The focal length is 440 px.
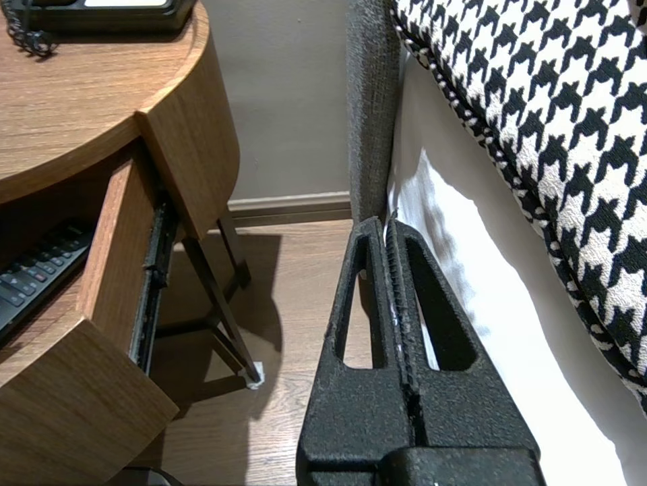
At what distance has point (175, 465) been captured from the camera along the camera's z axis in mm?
738

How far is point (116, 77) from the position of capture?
1.275 ft

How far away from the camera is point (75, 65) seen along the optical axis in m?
0.405

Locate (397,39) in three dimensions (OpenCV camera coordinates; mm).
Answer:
(69, -187, 392)

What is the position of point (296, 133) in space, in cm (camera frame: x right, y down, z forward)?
(-5.4, -22.0, 87.1)

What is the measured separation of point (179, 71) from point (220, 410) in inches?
24.20

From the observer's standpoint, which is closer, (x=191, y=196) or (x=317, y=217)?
(x=191, y=196)

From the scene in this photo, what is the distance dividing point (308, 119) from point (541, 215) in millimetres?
665

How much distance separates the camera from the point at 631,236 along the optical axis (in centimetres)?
18.3

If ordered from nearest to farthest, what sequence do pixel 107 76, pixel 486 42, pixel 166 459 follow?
pixel 486 42
pixel 107 76
pixel 166 459

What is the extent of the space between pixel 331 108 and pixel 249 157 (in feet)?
0.688

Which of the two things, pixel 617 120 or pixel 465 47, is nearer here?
pixel 617 120

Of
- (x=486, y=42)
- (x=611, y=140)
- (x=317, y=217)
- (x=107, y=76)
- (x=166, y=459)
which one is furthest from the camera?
(x=317, y=217)

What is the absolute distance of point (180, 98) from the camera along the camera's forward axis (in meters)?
0.376

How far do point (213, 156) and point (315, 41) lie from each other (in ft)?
1.114

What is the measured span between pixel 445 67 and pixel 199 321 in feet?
2.270

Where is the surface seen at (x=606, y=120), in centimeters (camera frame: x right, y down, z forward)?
(14.0, -6.0, 20.5)

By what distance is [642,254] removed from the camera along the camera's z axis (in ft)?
0.585

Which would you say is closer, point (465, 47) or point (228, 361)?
point (465, 47)

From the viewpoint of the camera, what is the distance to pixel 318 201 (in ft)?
3.349

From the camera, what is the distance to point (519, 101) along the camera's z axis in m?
0.255

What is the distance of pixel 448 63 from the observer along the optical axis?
1.005 ft

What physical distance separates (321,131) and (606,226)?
0.722 metres
